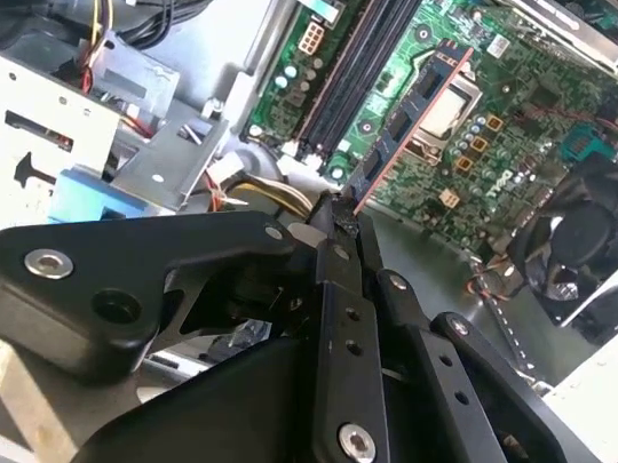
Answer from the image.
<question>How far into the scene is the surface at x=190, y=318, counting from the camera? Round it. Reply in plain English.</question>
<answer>Around 4 inches.</answer>
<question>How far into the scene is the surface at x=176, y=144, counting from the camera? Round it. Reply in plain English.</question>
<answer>Around 11 inches.</answer>
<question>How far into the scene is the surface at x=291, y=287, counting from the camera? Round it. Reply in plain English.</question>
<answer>Around 4 inches.</answer>
